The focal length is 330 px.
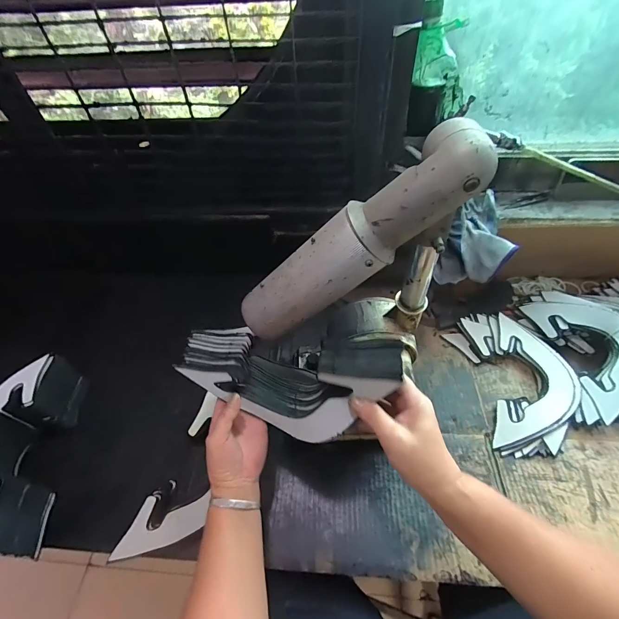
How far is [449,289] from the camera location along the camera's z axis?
731 mm

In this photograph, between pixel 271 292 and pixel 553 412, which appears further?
pixel 553 412

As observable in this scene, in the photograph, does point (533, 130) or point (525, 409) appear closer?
point (525, 409)

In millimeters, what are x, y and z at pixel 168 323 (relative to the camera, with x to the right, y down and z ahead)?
(-280, 28, 648)

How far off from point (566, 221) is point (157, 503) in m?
0.87

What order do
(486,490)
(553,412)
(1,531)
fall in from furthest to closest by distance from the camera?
(553,412), (1,531), (486,490)

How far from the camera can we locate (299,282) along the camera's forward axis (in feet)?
1.02

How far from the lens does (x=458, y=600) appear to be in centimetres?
51.2

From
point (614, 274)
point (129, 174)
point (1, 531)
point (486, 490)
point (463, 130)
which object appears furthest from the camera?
point (614, 274)

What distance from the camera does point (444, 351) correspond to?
2.124 feet

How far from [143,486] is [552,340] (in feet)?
2.52

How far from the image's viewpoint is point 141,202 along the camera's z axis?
617mm

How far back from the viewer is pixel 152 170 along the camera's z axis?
592 mm

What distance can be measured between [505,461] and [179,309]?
2.095 ft

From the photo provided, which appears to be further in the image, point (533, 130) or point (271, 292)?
point (533, 130)

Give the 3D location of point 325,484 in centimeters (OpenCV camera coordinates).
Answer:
(2.6, 28.1, 52.2)

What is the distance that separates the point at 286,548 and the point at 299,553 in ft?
0.07

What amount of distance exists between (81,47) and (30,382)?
0.51 m

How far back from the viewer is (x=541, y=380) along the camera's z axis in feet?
1.92

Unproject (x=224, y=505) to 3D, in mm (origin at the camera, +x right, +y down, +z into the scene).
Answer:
(-97, 223, 371)

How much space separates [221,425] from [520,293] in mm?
671

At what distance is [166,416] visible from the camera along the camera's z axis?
1.955 ft

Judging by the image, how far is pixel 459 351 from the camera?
0.64 meters
